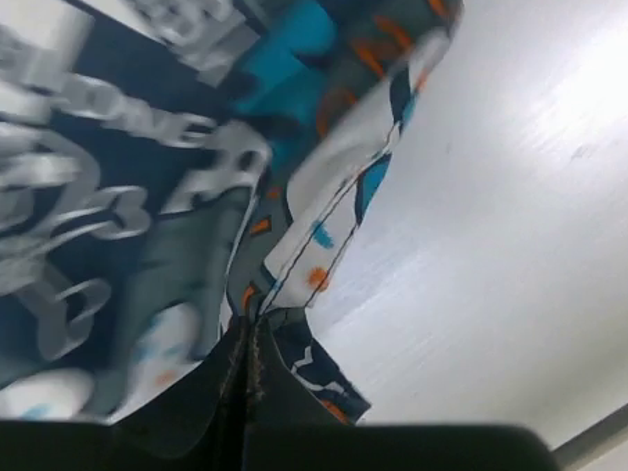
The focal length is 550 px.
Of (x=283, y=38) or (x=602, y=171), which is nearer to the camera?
(x=283, y=38)

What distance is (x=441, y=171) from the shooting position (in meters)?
0.233

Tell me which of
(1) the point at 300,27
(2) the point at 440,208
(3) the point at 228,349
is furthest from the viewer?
(2) the point at 440,208

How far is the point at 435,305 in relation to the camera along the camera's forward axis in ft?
0.827

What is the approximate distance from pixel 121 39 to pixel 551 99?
0.167 m

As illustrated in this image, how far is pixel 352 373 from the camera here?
0.260 metres

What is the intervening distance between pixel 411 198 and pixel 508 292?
65 millimetres

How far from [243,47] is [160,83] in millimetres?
32

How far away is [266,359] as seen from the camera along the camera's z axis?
0.107 m

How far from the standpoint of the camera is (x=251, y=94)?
0.636 feet

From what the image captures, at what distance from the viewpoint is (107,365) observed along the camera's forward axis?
21.1 cm

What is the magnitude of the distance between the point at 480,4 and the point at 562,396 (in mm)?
187

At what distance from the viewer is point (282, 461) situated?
0.032m

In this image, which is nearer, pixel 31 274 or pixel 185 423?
pixel 185 423

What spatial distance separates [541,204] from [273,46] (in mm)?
134

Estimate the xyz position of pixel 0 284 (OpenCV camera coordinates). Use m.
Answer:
(-0.117, 0.018, 0.194)

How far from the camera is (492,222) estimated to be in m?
0.242

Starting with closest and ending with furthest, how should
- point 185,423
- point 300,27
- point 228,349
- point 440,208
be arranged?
point 185,423 → point 228,349 → point 300,27 → point 440,208

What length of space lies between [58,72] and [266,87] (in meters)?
0.073

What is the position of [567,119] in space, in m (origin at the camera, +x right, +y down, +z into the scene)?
(0.103, -0.047, 0.232)

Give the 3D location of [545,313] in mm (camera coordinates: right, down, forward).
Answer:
(107, 36, 258)

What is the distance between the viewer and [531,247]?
24.7 centimetres

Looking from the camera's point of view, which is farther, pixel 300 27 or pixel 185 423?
pixel 300 27
